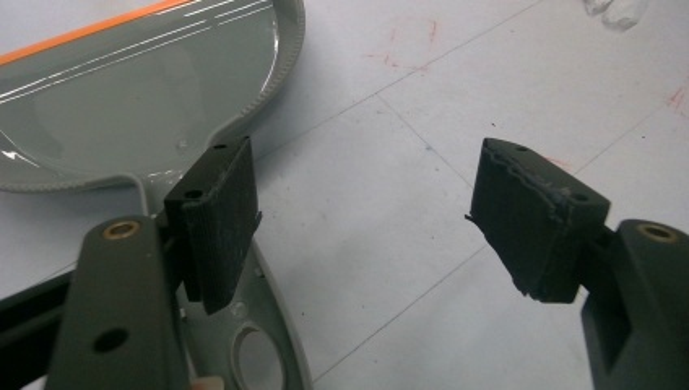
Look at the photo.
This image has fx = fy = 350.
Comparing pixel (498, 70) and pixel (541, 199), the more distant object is pixel (498, 70).
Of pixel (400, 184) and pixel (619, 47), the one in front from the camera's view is pixel (400, 184).
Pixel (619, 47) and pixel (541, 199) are 177 mm apart.
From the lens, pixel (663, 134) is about 164 mm away.
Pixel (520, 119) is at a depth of 171 mm.
